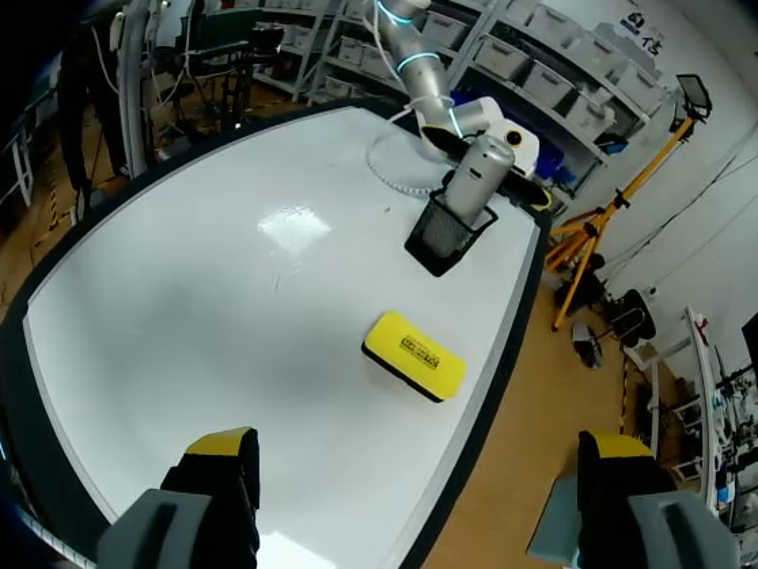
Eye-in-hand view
Guess the length of the eraser. Use centimeters. 11.1
How far into the scene is the eraser, counting from the camera? Use centimeters. 29.4
